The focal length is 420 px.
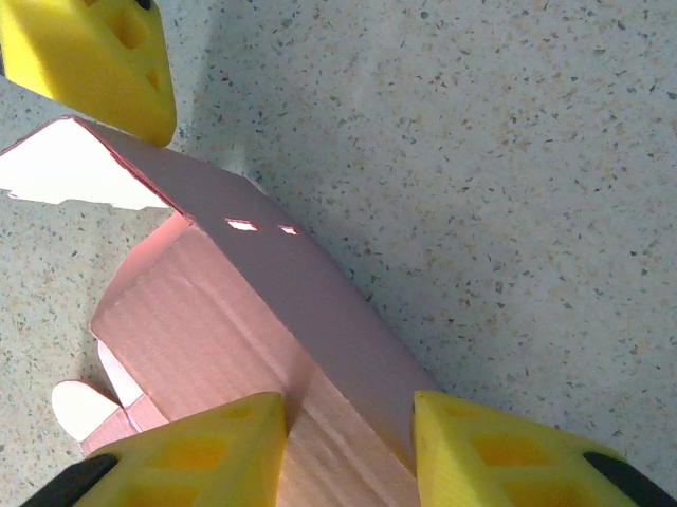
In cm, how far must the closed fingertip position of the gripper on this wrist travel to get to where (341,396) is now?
0.4

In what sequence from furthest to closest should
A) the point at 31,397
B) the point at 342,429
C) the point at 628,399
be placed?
the point at 31,397 > the point at 628,399 > the point at 342,429

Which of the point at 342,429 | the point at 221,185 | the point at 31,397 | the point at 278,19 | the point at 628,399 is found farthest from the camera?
the point at 31,397

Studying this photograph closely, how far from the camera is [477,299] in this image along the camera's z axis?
18.0 centimetres

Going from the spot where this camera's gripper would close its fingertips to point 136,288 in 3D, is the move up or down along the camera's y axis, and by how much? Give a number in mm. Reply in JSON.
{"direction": "up", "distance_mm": 27}

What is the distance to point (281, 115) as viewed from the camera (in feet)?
0.639

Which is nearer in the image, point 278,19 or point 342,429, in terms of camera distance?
point 342,429

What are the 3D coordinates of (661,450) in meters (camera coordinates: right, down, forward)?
(0.131, 0.079, 0.167)

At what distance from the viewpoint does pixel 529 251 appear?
0.570 feet

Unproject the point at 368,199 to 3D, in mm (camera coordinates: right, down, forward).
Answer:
(13, -27, 188)

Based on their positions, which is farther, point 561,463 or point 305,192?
point 305,192

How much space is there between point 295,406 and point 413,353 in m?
0.102

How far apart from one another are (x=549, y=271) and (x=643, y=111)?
7.2 cm

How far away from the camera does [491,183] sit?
0.176m

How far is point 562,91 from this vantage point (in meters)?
0.167

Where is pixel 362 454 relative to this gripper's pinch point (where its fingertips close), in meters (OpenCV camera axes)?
(0.004, 0.010, 0.000)

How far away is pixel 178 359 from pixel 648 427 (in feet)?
0.605

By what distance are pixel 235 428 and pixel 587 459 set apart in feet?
0.184

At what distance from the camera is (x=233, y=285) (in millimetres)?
97

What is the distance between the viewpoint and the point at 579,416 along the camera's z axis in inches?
6.83

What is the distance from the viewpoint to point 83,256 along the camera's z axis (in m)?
0.226

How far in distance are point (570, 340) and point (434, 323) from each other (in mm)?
56

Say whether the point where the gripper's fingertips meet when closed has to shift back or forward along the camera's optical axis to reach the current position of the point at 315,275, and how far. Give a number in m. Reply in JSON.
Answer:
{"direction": "forward", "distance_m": 0.058}

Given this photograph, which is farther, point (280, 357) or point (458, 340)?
point (458, 340)

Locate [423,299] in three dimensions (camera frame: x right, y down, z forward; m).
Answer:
(0.037, 0.019, 0.185)

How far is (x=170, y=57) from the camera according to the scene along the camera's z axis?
0.206 meters
